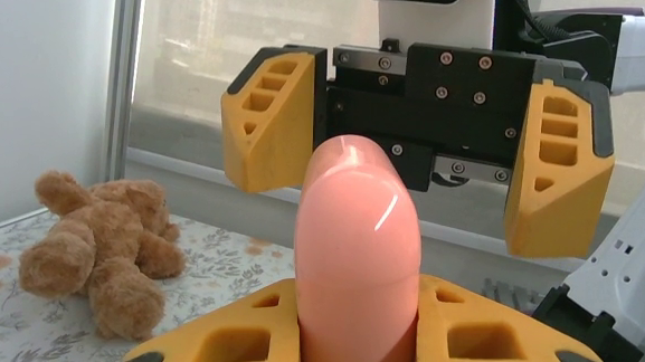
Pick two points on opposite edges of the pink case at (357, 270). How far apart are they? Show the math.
Actual size ≈ 1.9 cm
Edges: (295, 270), (418, 270)
Size in the image = 418 - 295 = 123 px
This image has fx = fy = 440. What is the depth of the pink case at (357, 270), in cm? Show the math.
Depth = focal length × actual size / size in the image = 440 × 1.9 / 123 = 6.8 cm
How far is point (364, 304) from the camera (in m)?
0.065
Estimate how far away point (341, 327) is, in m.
0.066
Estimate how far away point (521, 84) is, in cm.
17.6
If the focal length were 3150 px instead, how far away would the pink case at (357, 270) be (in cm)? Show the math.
Depth = focal length × actual size / size in the image = 3150 × 1.9 / 123 = 48.7 cm
